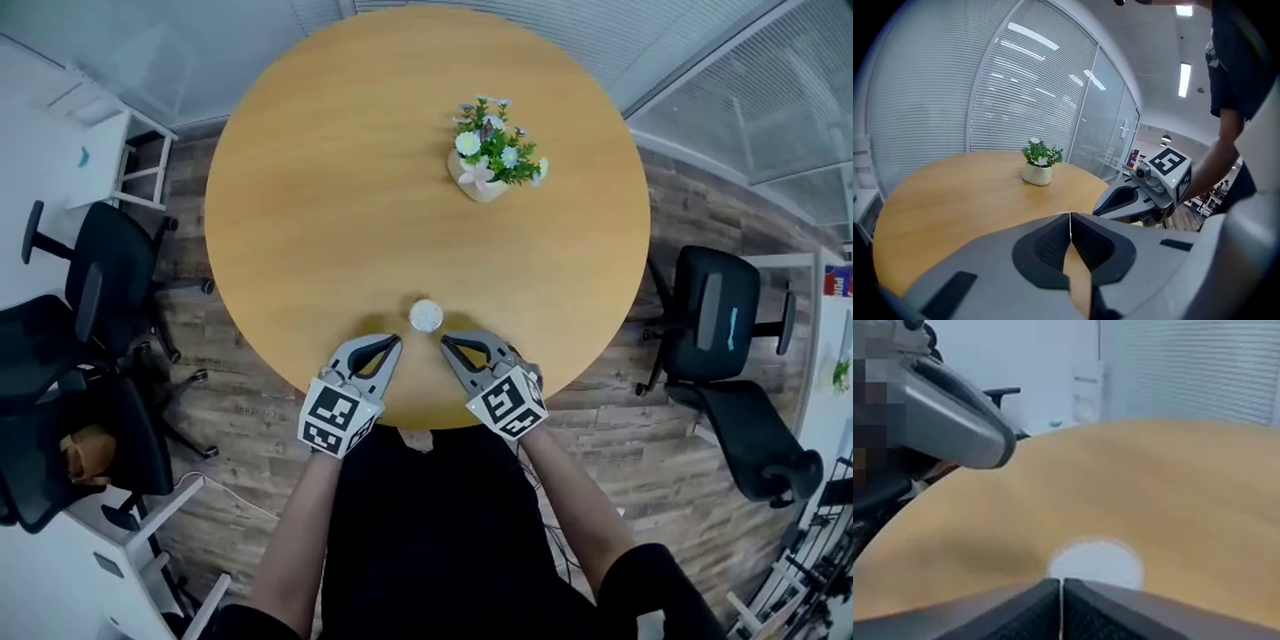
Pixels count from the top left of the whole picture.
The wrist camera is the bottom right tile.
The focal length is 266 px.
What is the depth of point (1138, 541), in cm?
28.4
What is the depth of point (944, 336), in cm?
147.8
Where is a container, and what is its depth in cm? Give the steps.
Pixel: (1099, 566)
Edges: (1054, 555), (1142, 567)
Size in the image = √((1142 − 1054)² + (567 − 555)²) = 89 px
Physical size ≈ 5.5 cm
Depth = focal length × physical size / size in the image = 266 × 5.5 / 89 = 16.4 cm
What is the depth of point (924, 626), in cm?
6.0
